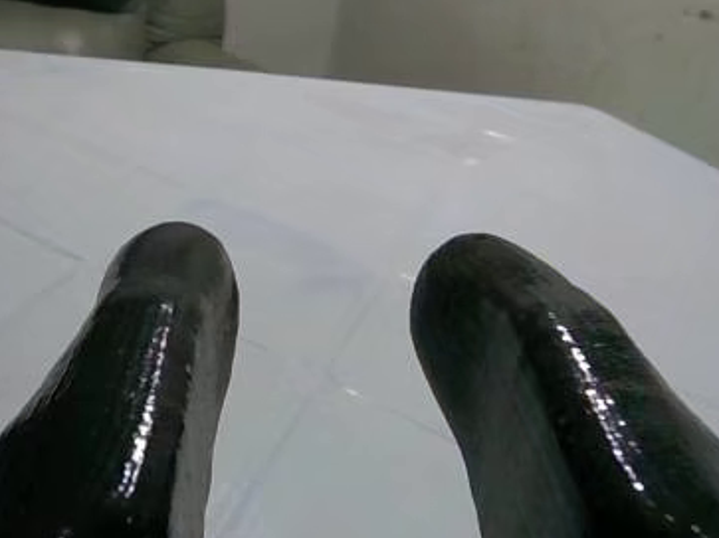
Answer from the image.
point <94, 157> distance from lens (cm):
46
farther from lens, point <448, 378> or point <56, 159>:
point <56, 159>
depth reading for point <149, 307> (cm):
7
point <468, 402> z-depth (cm):
9
point <4, 355> camera range (cm):
27
point <123, 418> z-depth (cm):
6
